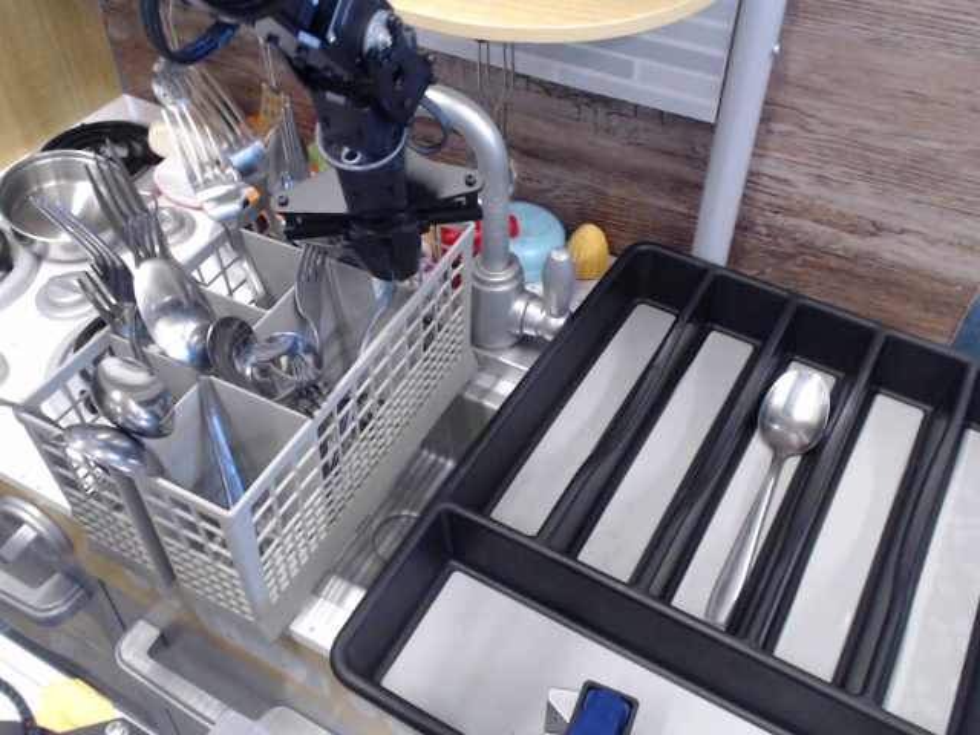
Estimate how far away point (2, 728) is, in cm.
26.1
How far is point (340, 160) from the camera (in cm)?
40.5
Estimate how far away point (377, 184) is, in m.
0.430
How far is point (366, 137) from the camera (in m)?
0.394
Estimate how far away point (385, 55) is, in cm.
35.6
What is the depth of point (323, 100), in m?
0.384
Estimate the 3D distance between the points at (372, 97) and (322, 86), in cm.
2.1
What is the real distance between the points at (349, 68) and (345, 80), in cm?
3.5
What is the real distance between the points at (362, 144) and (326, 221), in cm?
7.5
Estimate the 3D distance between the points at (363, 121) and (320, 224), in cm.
9.3
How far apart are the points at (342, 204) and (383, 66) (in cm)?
10.3
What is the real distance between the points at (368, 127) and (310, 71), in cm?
3.5
